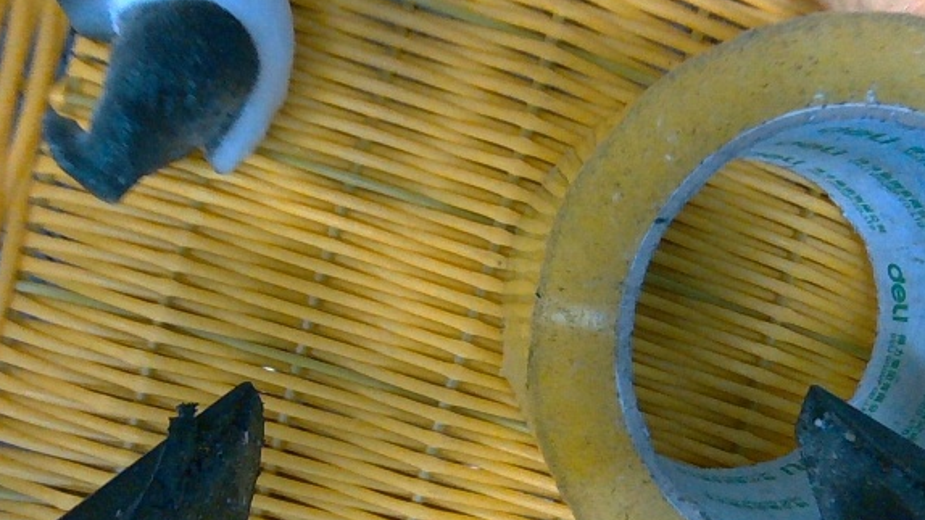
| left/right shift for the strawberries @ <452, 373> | Can't see any strawberries |
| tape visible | Yep |
